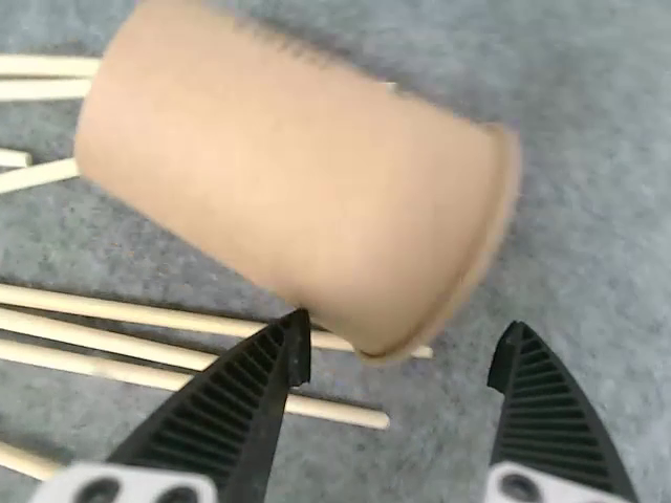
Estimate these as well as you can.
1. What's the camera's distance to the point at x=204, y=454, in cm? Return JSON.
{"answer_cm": 8.3}
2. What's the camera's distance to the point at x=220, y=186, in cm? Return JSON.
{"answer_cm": 11.5}
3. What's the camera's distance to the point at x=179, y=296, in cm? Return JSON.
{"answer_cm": 15.8}
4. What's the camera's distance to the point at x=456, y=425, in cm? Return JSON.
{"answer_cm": 18.6}
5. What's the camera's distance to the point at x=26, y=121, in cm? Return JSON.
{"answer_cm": 14.4}
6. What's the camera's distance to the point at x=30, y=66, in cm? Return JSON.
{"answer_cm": 14.1}
